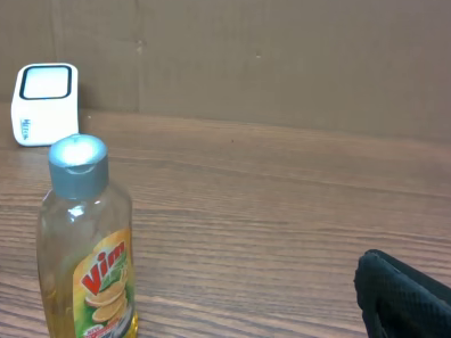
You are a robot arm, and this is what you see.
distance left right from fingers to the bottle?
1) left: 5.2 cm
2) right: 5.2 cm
1

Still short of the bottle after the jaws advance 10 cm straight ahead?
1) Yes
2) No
2

